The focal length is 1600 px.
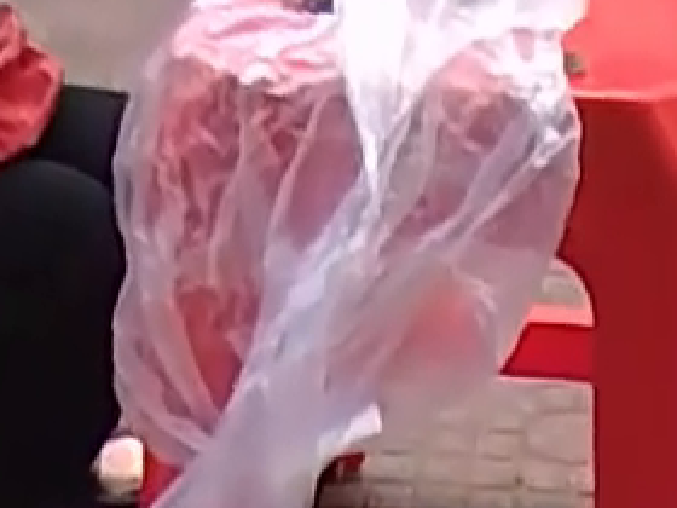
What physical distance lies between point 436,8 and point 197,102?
0.133 meters

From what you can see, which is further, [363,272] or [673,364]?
[673,364]

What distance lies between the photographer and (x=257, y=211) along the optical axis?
2.693ft

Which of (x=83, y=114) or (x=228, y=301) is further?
(x=83, y=114)

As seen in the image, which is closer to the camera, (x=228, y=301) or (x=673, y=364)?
(x=228, y=301)

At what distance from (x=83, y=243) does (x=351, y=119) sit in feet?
0.787

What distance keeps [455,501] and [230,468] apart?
56.2 cm

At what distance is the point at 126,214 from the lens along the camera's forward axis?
88.2 centimetres

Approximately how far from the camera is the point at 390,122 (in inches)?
30.07

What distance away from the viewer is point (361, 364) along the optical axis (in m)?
0.862

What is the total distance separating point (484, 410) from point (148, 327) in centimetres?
54.4

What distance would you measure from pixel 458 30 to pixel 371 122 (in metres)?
0.083

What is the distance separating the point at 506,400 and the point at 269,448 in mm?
585

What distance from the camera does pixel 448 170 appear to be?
0.801 metres

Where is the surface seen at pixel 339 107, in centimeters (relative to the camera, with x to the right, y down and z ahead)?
(0.1, -7.2, 79.4)

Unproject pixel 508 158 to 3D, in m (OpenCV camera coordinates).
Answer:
(0.084, -0.047, 0.787)

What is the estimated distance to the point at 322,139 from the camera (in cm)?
79.6

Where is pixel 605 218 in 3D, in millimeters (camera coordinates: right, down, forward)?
(148, -20, 883)

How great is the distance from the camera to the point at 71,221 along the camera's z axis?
3.142 ft

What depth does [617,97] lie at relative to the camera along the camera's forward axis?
2.608 ft

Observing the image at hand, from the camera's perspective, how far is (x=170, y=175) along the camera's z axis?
850 millimetres
